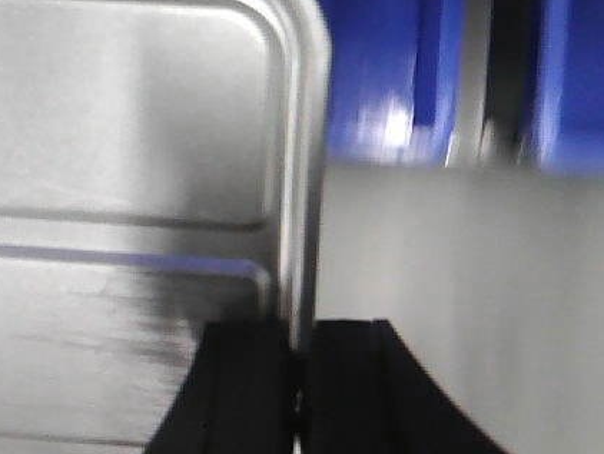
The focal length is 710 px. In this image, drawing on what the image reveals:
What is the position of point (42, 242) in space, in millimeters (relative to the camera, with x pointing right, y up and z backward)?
(-44, -3, -119)

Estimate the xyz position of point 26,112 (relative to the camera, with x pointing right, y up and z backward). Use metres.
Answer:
(-0.045, 0.019, -0.114)

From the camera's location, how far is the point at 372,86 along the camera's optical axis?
843 millimetres

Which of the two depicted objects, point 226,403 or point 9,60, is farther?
point 9,60

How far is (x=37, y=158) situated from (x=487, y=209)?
849mm

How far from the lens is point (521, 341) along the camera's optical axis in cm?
95.9

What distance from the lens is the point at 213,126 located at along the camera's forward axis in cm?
11.4

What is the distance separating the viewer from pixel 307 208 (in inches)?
4.59

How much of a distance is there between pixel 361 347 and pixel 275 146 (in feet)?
0.118

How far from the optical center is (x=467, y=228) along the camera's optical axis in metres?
0.922

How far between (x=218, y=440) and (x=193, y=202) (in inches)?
1.91

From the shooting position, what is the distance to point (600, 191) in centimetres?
92.0

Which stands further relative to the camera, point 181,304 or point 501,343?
point 501,343

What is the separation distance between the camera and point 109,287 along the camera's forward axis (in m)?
0.120

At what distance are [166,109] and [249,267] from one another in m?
0.029

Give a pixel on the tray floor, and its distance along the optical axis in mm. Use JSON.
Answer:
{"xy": [46, 73], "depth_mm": 113}

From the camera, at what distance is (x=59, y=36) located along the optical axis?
0.111 metres

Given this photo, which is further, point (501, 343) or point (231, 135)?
point (501, 343)
